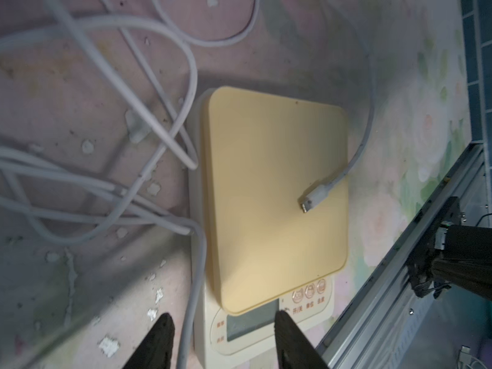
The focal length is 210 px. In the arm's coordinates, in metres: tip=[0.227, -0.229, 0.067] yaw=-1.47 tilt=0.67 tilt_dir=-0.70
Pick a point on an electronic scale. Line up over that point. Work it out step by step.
Electronic scale: at (270, 143)
Where the gripper would land: (195, 285)
Gap right in the image ≈ 0.043 m
Gap up in the image ≈ 0.081 m
Image right, in the arm's axes = (cos(yaw), sin(yaw)) = (cos(-1.47), sin(-1.47)) = (0.101, -0.995)
Image up, in the arm's axes = (-sin(yaw), cos(yaw)) = (0.995, 0.101)
Move = gap right × image right + gap up × image up = 0.043 × (0.101, -0.995) + 0.081 × (0.995, 0.101) = (0.085, -0.035) m
New position = tip + move = (0.227, -0.229) + (0.085, -0.035) = (0.312, -0.264) m
Length of the move = √(0.085² + (-0.035)²) = 0.092 m
Lined up before moving (within 0.02 m)? 0.092 ≥ 0.02, so no
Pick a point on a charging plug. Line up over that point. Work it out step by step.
Charging plug: at (315, 196)
Where the gripper would land: (195, 285)
Gap right in the image ≈ 0.083 m
Gap up in the image ≈ 0.050 m
Image right, in the arm's axes = (cos(yaw), sin(yaw)) = (cos(-1.47), sin(-1.47)) = (0.101, -0.995)
Image up, in the arm's axes = (-sin(yaw), cos(yaw)) = (0.995, 0.101)
Move = gap right × image right + gap up × image up = 0.083 × (0.101, -0.995) + 0.050 × (0.995, 0.101) = (0.058, -0.078) m
New position = tip + move = (0.227, -0.229) + (0.058, -0.078) = (0.285, -0.307) m
Length of the move = √(0.058² + (-0.078)²) = 0.097 m
Lined up before moving (within 0.02 m)? 0.097 ≥ 0.02, so no
